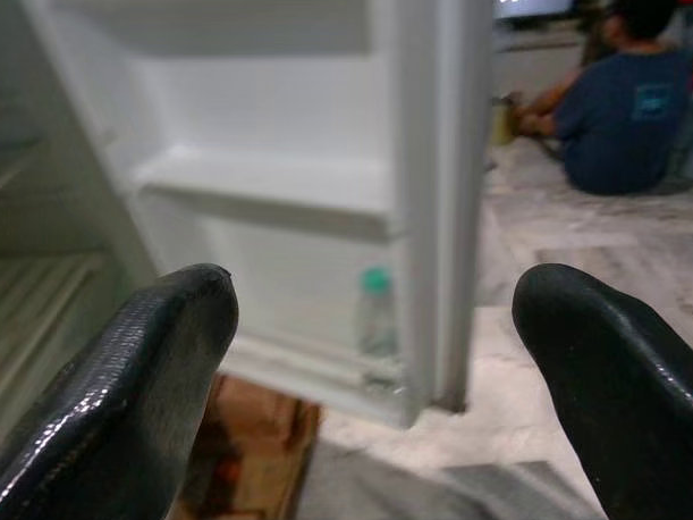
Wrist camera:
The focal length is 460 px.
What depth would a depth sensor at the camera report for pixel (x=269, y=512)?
82.3 centimeters
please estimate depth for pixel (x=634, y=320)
7.2 centimeters
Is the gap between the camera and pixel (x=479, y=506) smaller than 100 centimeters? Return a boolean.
True
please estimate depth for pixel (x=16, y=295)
60.2 centimeters
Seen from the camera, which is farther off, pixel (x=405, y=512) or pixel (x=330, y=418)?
Pixel (x=330, y=418)
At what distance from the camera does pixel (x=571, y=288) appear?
8.7 centimeters
